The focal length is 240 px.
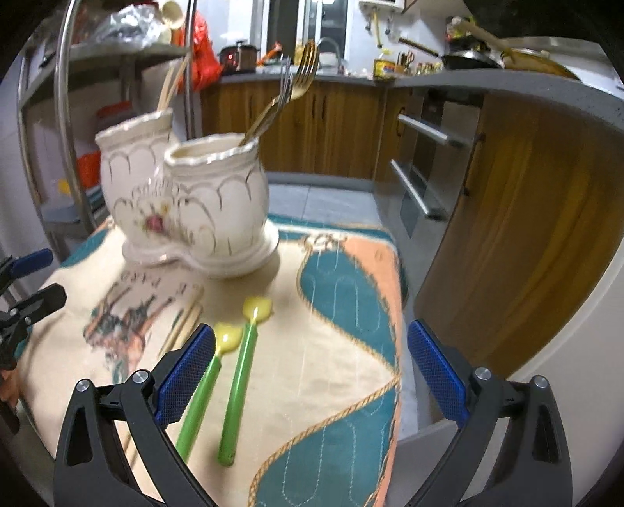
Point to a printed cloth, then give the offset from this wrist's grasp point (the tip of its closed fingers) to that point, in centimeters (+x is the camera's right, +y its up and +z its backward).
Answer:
[332, 370], offset (1.3, -4.1, -2.4)

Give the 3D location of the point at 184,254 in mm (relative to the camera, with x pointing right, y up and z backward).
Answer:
(-120, 3, -203)

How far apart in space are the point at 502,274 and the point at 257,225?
38.8cm

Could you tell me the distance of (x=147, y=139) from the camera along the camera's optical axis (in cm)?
14.4

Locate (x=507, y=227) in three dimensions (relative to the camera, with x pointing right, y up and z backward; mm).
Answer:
(330, 51, -304)

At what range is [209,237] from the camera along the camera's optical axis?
171 millimetres

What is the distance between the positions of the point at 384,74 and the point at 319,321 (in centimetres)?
188.9

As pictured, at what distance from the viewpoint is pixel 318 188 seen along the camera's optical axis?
1.609 meters

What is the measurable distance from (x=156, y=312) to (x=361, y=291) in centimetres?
18.7

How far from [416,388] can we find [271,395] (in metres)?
0.626

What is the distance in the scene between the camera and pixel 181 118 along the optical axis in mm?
1094

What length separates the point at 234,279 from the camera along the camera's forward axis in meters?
0.220

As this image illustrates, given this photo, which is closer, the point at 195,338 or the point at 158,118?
the point at 195,338

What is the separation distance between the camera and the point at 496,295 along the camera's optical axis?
0.321 meters

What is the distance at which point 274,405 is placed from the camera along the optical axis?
0.432 ft

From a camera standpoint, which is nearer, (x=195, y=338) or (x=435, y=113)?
(x=195, y=338)

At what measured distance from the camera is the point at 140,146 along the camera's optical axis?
0.142 m

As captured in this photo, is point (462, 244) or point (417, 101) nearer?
point (462, 244)
